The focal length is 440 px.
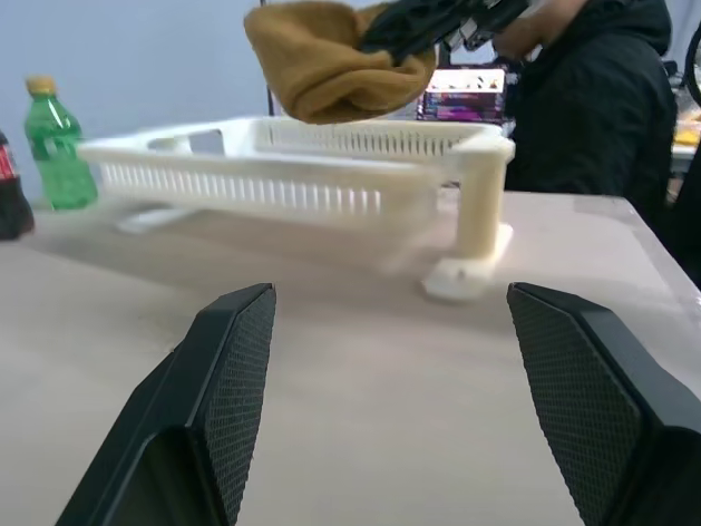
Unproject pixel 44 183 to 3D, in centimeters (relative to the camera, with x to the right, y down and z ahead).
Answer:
(-38.7, -10.1, 55.0)

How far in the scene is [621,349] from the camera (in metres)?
0.067

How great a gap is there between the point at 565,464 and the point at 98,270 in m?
0.411

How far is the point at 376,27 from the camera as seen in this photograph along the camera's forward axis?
0.219 m

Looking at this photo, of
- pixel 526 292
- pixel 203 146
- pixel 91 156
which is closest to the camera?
pixel 526 292

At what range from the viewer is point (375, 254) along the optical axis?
0.402 m

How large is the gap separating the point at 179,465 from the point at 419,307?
26.4 centimetres

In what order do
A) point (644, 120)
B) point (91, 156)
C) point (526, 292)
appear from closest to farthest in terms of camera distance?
point (526, 292), point (91, 156), point (644, 120)

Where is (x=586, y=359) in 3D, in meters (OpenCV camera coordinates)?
(0.038, 0.015, 0.070)

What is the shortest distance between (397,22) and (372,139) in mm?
283

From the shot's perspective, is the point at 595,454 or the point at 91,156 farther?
the point at 91,156

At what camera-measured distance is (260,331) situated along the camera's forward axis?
9.1 cm

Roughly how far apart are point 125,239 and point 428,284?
12.65 inches

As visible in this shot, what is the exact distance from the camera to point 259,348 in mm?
89

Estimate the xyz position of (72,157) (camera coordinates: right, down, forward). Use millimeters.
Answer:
(-347, -132, 545)

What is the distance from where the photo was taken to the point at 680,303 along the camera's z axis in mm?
303

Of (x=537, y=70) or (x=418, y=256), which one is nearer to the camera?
(x=418, y=256)

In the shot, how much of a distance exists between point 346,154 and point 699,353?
392mm

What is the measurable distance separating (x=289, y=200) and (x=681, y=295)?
0.290m

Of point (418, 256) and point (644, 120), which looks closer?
point (418, 256)

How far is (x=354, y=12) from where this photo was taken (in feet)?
0.721

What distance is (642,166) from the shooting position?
741mm

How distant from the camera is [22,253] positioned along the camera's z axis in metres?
0.436
